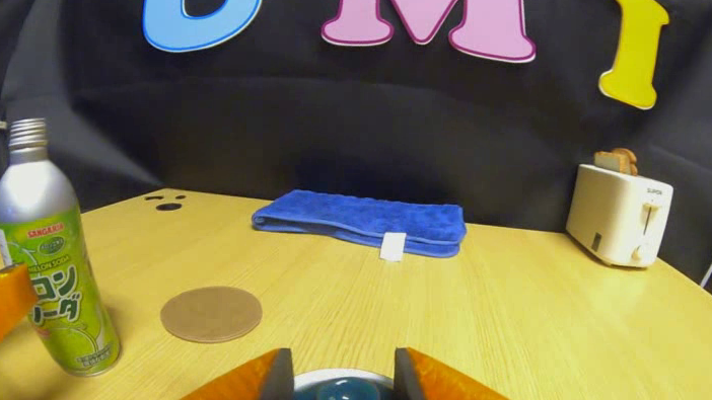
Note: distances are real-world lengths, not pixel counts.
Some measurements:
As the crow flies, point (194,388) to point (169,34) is 69.8 cm.
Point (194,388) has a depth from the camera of 17.0 cm.
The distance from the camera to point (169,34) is 51.6 cm.
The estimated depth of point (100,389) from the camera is 13.7 cm.
